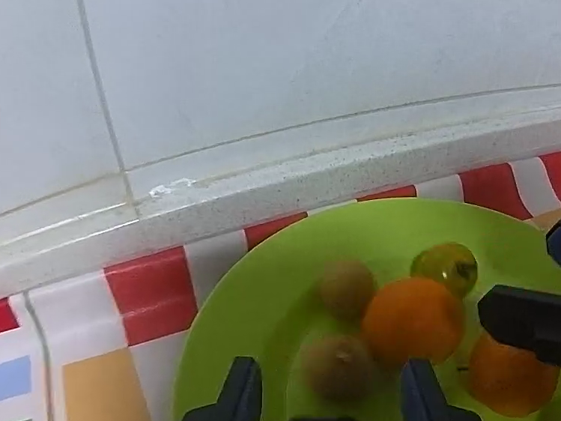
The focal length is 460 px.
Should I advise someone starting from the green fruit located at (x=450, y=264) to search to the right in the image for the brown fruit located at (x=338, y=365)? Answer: No
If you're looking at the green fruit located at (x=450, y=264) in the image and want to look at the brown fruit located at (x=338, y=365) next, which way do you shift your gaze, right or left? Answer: Left
